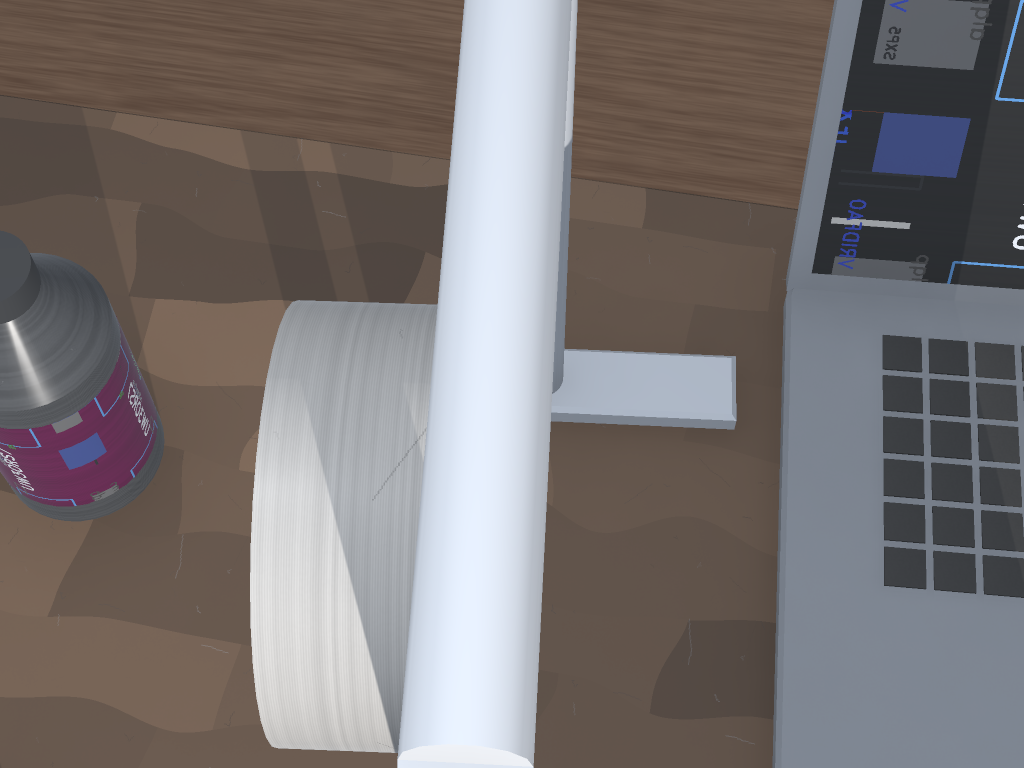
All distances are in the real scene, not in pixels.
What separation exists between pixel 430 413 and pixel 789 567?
0.43m

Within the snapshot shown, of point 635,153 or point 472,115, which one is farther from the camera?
point 635,153

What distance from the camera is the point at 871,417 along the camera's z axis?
0.68 meters

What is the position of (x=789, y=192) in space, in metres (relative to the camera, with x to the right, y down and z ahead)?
(0.253, -0.174, 1.521)

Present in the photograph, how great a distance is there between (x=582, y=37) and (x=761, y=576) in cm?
103.3

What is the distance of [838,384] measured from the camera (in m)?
0.68

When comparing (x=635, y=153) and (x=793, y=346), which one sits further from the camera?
(x=635, y=153)

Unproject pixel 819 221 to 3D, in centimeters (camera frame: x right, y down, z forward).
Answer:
(12.5, -6.6, 68.1)

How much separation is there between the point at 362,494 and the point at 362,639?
0.092 ft

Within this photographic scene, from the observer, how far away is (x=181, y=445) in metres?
0.69

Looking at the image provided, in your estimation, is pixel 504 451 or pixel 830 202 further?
pixel 830 202

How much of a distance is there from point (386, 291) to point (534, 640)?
0.51m

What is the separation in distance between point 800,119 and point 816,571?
0.98m

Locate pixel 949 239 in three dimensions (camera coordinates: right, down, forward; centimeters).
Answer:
(17.8, -5.9, 68.1)

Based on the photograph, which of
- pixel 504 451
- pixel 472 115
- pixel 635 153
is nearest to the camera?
pixel 504 451

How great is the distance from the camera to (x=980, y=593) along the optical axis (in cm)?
64.1

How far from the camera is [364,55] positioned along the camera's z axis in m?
1.60

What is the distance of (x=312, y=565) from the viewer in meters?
0.32

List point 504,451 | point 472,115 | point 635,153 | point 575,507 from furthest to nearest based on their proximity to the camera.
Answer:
point 635,153, point 575,507, point 472,115, point 504,451

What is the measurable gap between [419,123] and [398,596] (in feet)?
4.19

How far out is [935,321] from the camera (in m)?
0.70

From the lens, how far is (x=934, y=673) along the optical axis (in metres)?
0.63

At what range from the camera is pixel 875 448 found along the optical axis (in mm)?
671
